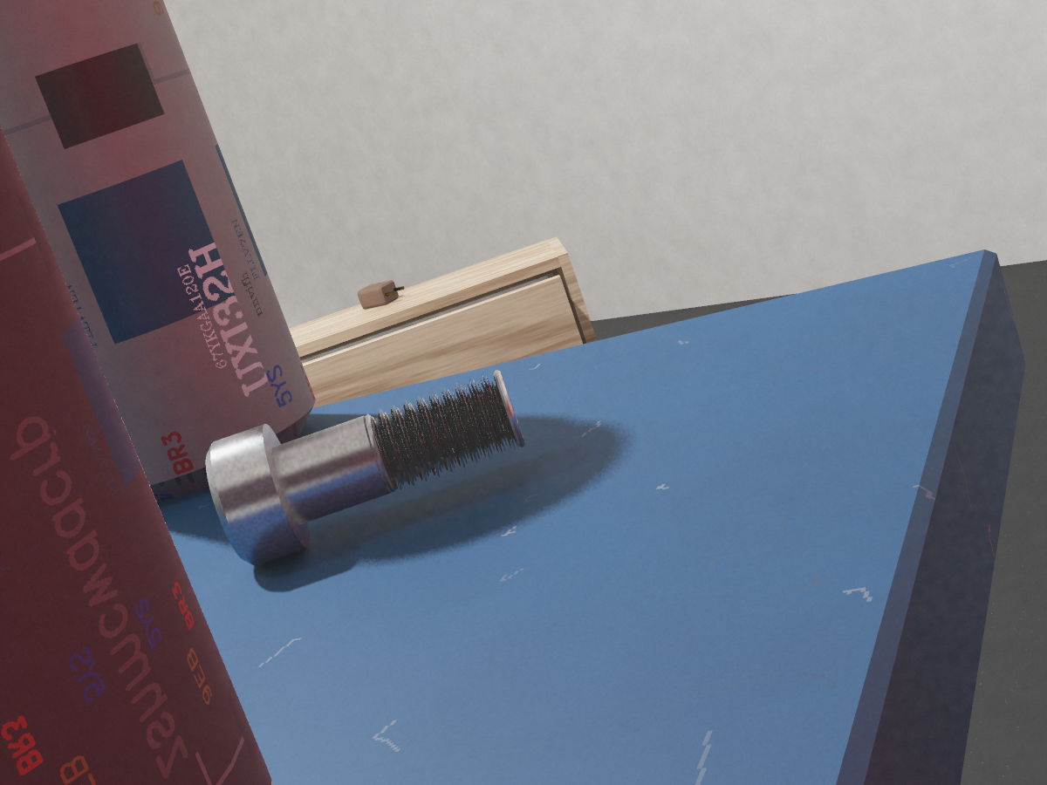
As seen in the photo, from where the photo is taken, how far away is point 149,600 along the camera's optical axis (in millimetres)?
151

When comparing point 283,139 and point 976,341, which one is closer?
point 976,341

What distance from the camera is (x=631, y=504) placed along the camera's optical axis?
26.3 cm

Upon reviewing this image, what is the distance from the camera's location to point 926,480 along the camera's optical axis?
23.3cm

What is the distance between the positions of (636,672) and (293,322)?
5.557m

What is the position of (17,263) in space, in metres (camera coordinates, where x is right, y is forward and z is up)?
(-0.046, 0.145, 0.012)

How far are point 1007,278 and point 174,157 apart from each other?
11.796 ft

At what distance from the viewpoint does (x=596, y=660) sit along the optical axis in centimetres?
20.9

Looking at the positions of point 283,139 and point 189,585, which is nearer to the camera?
point 189,585

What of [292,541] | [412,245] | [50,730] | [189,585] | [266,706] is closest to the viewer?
[50,730]

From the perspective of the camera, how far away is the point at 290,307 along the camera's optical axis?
566.3 cm

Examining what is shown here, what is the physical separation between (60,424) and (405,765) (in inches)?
2.94

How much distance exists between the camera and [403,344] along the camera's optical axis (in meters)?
1.911

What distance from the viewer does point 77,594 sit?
0.142 meters

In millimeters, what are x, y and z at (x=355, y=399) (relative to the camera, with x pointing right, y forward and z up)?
(-44, 410, -2)

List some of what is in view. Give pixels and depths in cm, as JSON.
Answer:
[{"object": "bolt", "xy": [345, 465], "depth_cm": 29.0}]

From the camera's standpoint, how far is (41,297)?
0.484ft

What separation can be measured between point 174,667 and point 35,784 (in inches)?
0.76
